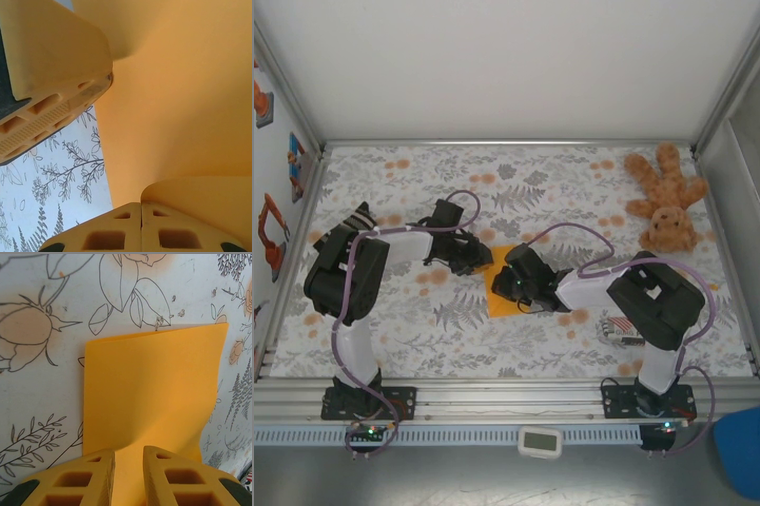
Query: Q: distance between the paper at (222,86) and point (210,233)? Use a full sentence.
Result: The segment joining the paper at (222,86) and point (210,233) has a length of 4.3 cm.
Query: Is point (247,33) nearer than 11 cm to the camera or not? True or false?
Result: true
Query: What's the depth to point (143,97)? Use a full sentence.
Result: In this image, the depth of point (143,97) is roughly 9.6 cm.
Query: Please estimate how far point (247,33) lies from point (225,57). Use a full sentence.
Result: distance from point (247,33) to point (225,57) is roughly 0.9 cm
